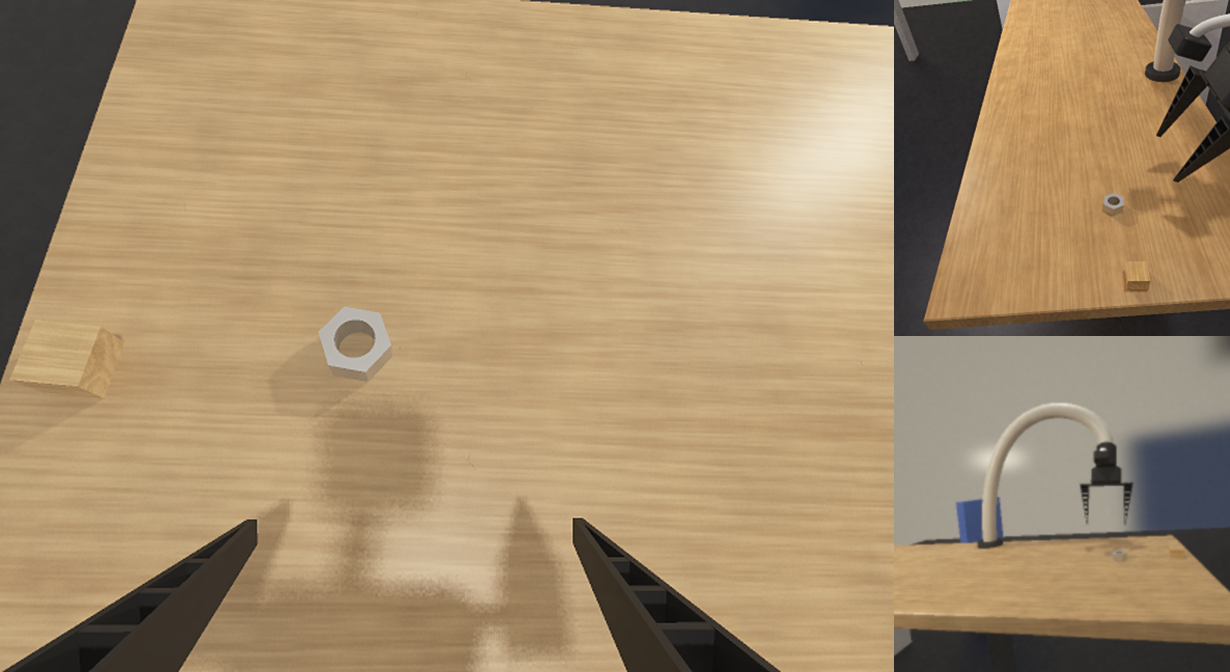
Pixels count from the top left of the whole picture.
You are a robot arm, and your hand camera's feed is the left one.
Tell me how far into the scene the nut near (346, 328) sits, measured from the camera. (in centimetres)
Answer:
~25.9 centimetres
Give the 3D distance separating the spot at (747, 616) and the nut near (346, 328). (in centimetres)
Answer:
~23.3 centimetres
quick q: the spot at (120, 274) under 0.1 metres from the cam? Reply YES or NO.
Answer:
NO
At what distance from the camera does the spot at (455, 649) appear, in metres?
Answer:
~0.217 metres
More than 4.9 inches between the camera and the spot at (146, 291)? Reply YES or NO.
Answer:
YES
